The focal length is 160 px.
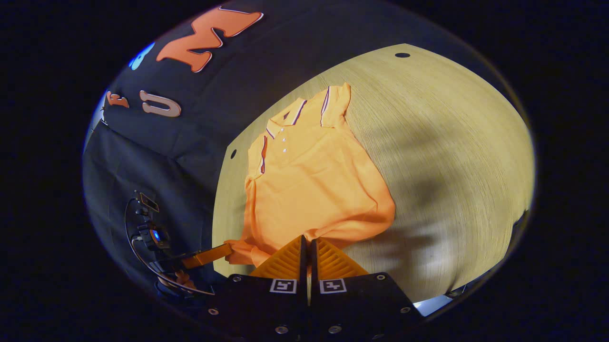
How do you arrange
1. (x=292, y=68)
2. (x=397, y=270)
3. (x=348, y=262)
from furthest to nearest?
(x=292, y=68) → (x=397, y=270) → (x=348, y=262)

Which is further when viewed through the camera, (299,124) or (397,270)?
(299,124)

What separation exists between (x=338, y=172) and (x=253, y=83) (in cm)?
52.2

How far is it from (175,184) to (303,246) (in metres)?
1.05

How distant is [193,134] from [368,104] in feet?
2.76

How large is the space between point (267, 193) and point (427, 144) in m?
0.33

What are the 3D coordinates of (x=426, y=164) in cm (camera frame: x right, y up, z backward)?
(16.6, 1.6, -16.3)

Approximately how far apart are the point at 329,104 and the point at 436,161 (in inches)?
11.08

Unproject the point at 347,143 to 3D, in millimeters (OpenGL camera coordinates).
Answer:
(75, 64, -262)

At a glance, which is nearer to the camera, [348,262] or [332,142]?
[348,262]

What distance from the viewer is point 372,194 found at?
7.76 inches

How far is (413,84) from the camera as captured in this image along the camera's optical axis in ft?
0.68

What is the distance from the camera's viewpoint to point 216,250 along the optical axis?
0.748ft

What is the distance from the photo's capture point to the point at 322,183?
26.0 cm

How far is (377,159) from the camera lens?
0.22 meters

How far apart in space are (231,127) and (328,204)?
2.266 feet

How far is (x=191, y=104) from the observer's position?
1.550 feet

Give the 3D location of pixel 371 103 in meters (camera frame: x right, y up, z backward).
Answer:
(0.138, 0.168, -0.264)

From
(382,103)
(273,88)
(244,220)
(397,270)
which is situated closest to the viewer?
(397,270)

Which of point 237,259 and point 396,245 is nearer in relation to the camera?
point 396,245

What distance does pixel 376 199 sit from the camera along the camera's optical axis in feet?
0.62

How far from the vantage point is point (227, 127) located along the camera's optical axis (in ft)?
2.22

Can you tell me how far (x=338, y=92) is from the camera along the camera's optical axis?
34.1 cm
